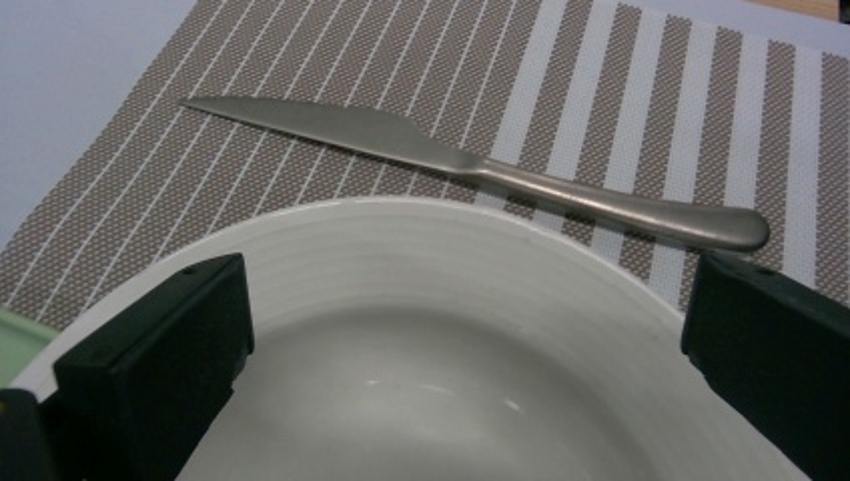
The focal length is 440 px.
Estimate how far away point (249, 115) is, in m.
0.177
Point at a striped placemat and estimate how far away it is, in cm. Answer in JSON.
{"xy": [630, 99], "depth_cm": 18.3}
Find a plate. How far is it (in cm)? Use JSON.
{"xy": [468, 355], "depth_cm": 12.7}
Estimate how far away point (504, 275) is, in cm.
12.0
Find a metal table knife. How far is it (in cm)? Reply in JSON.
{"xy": [367, 131], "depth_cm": 17.4}
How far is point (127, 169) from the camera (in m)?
0.168
